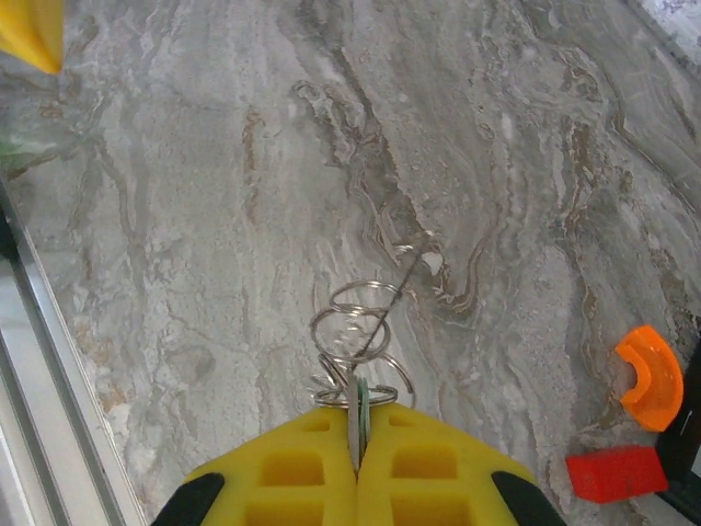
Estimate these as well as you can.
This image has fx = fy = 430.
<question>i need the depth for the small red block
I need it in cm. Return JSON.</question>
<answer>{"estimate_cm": 31.9}</answer>
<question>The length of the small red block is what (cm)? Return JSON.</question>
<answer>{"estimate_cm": 6.6}</answer>
